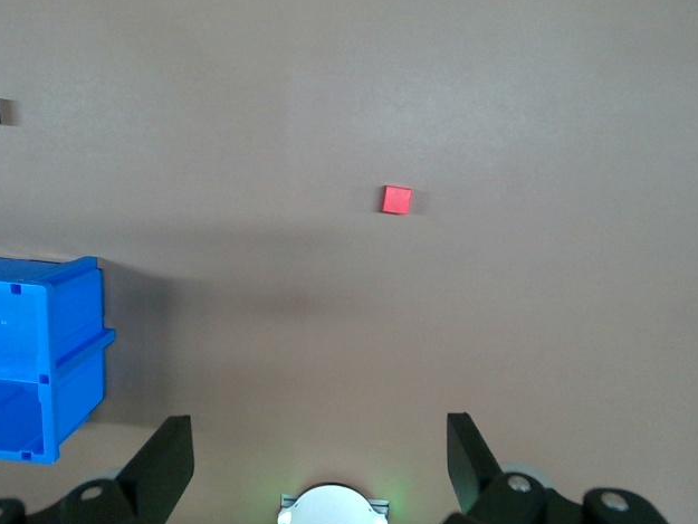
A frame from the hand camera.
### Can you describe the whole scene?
A robot gripper with dark, open fingers is seen over a plain greyish-beige surface. A small red cube sits out on the surface, and a blue plastic bin is partly in view at the left. A sliver of something dark also shows at the left edge, and a rounded white part is at the bottom between the fingers.

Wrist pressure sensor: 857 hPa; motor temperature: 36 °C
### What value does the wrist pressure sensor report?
857 hPa

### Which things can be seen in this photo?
A red cube, a blue plastic bin, two black gripper fingers, a rounded white part and a sliver of something dark at the left edge are in view on or above a plain surface.

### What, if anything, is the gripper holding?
The gripper is not holding anything.

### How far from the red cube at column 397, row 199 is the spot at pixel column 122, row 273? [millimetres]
436 millimetres

